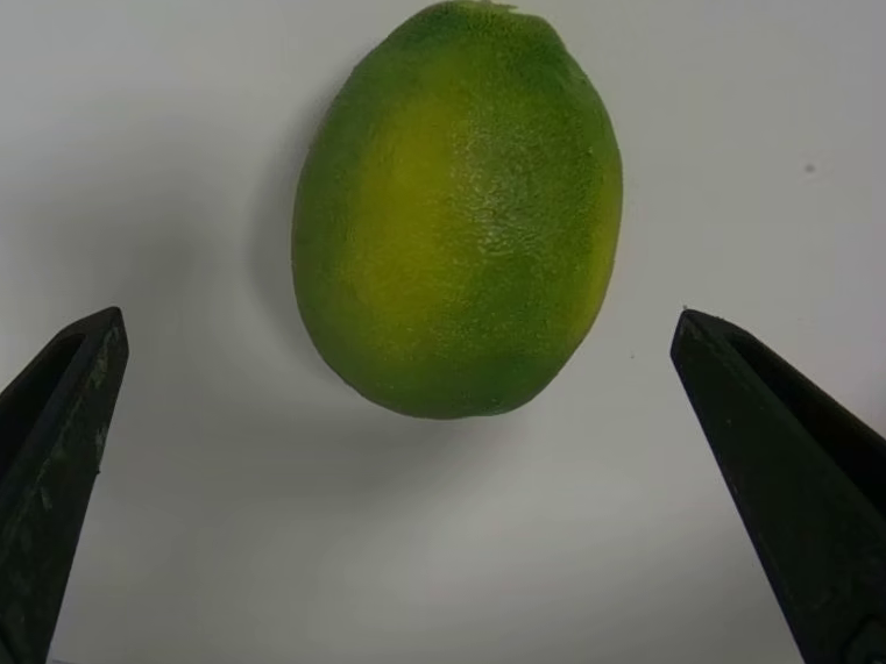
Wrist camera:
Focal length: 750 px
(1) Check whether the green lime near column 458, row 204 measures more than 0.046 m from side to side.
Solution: Yes
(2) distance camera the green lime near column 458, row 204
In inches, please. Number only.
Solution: 5.1
